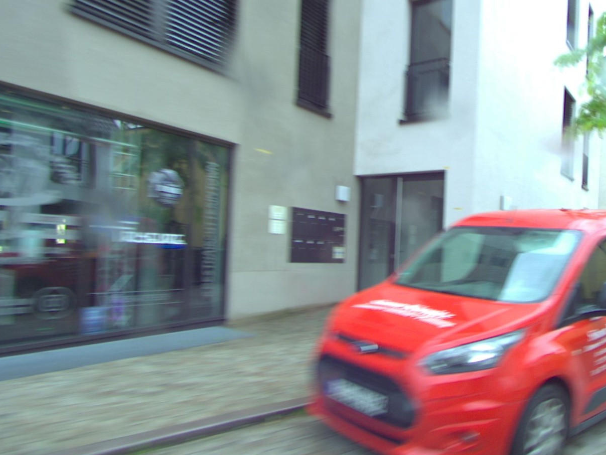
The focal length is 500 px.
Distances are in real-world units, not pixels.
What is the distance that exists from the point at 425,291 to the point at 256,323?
4.47m

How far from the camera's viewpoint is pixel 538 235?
3830 mm

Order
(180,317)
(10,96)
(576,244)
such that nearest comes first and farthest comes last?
(576,244) → (10,96) → (180,317)

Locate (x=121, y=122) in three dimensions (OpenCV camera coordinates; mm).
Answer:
(-2269, -1268, 6654)

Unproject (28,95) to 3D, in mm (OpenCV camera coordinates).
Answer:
(-2816, -1307, 5583)

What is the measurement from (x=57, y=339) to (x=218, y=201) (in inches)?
118

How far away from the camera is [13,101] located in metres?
5.75

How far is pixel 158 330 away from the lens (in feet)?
22.1

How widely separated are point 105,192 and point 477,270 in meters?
5.50

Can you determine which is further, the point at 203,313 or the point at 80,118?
the point at 203,313

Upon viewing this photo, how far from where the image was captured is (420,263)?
14.7ft

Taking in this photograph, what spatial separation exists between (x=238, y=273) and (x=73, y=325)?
2342 millimetres

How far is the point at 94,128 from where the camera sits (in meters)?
6.31

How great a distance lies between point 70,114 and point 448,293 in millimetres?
4885

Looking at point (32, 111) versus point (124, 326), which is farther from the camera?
point (124, 326)

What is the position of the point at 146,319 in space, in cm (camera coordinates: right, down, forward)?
(-211, 121, 703)

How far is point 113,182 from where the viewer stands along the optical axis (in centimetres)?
652

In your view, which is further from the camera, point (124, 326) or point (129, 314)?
point (124, 326)

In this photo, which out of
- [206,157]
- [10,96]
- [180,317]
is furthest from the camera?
[206,157]

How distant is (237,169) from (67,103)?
2427 millimetres

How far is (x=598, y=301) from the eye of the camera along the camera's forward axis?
10.7ft

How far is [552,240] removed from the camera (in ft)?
12.2

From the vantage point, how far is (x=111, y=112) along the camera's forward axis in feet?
20.6
